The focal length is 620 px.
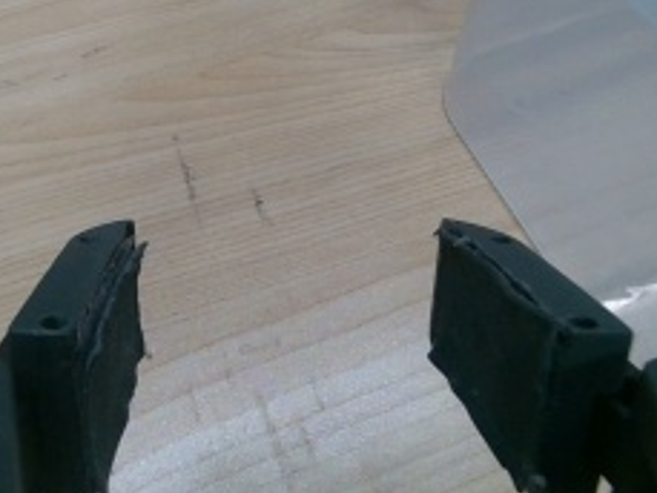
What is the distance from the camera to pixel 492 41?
0.196 meters

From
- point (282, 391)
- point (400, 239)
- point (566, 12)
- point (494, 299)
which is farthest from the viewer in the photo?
point (400, 239)

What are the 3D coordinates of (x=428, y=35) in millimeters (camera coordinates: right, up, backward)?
(38, 83, -254)

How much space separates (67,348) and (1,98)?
0.201 metres

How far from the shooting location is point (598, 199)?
182 millimetres

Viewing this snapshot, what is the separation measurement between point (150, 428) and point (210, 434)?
0.018m

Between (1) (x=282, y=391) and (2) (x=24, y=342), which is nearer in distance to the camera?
(2) (x=24, y=342)

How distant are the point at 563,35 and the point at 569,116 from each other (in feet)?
0.071

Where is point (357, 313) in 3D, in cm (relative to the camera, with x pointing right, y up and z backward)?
(0.8, -2.1, -19.9)

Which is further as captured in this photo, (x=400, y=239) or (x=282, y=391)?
(x=400, y=239)

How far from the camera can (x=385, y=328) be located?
0.197m

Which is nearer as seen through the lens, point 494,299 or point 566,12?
point 494,299

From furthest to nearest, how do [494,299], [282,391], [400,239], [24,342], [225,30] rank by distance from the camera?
[225,30] > [400,239] > [282,391] > [494,299] > [24,342]

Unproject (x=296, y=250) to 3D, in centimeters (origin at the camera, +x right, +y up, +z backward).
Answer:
(-1.1, -0.1, -20.7)

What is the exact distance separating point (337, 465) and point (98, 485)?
4.33 inches

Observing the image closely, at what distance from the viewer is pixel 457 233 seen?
104 mm

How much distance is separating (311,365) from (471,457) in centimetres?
5.0

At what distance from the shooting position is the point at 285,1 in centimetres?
26.0

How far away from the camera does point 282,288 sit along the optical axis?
0.200m

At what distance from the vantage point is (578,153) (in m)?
0.182

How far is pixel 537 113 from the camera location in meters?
0.190

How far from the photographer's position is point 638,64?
15.1cm

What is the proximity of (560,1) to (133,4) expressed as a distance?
173 millimetres
